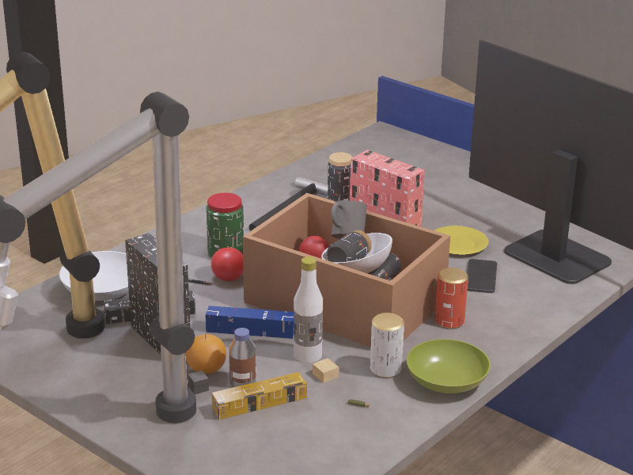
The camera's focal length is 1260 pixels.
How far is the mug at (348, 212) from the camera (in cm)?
282.5
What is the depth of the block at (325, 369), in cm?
261.7
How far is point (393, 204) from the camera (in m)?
3.037
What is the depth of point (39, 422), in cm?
382.0
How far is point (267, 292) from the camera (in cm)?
280.8
